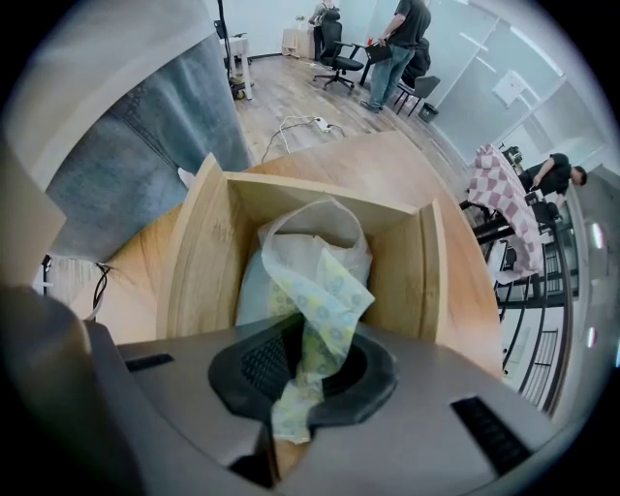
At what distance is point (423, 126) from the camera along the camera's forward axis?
5.331 feet

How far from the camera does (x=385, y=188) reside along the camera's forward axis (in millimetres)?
170

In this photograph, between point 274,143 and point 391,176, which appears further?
point 274,143

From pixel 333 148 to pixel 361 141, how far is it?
5.2cm

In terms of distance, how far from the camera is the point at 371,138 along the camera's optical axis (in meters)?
0.194

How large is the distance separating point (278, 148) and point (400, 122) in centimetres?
187.6

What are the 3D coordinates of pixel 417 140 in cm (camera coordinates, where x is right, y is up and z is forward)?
(145.7, 137.7, 143.6)

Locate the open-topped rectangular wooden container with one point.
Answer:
[200, 262]

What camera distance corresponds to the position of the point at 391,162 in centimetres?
18.4

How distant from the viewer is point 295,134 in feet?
3.811

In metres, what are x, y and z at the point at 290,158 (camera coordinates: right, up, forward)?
(-0.022, 0.110, 0.171)

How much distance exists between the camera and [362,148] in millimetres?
185

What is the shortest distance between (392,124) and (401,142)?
6.992ft

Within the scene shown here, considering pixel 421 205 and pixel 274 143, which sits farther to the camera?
pixel 274 143

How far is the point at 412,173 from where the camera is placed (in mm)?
183

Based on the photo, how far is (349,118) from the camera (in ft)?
4.420

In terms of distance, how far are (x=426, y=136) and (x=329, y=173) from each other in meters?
2.724
